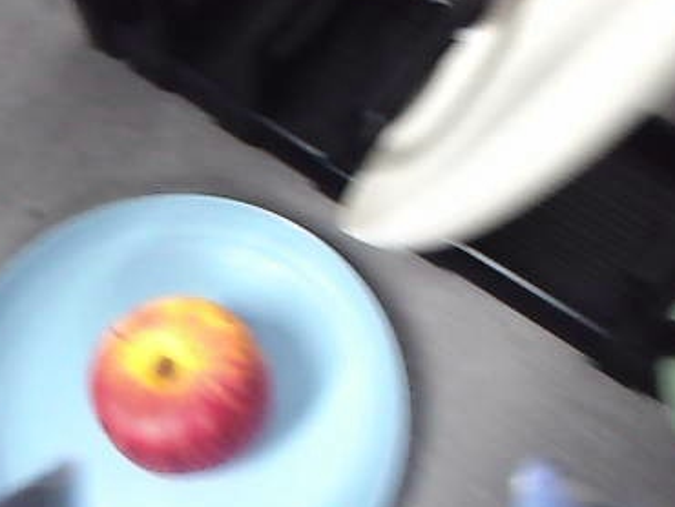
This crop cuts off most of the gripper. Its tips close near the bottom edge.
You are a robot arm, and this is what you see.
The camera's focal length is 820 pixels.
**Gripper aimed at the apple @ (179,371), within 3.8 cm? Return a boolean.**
false

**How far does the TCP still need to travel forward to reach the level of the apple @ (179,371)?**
About 163 mm along the axis.

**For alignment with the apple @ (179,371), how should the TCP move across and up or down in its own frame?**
It's 47 mm left and 54 mm down in the gripper's frame.

